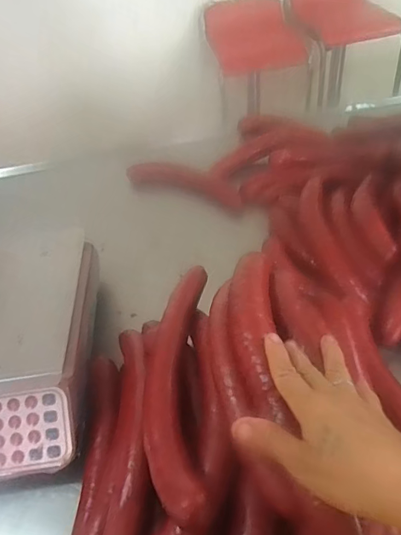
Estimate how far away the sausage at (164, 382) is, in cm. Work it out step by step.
Edges: (189, 270), (189, 529)
Actual span ≈ 25.8 cm
Apparent span = 529 - 270 = 259 px
Focal length ≈ 410 px
Distance from the camera = focal length · actual span / apparent span = 410 · 25.8 / 259 = 40.8 cm
